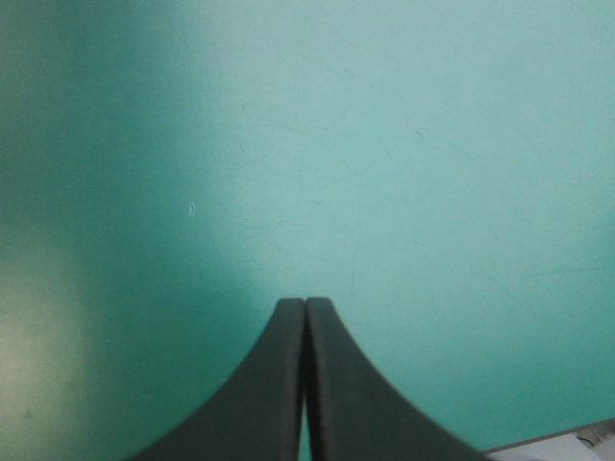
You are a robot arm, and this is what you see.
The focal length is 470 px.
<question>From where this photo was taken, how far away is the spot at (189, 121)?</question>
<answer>Maybe 28.4 centimetres.</answer>
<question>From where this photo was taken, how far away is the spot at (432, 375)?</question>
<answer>Maybe 28.2 centimetres.</answer>
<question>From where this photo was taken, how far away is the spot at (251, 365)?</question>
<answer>Maybe 8.4 centimetres.</answer>
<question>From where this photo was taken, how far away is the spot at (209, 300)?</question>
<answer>Maybe 27.0 centimetres.</answer>
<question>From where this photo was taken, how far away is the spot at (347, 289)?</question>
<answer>Maybe 28.3 centimetres.</answer>
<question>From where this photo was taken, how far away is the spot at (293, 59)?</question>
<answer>Maybe 30.0 centimetres.</answer>
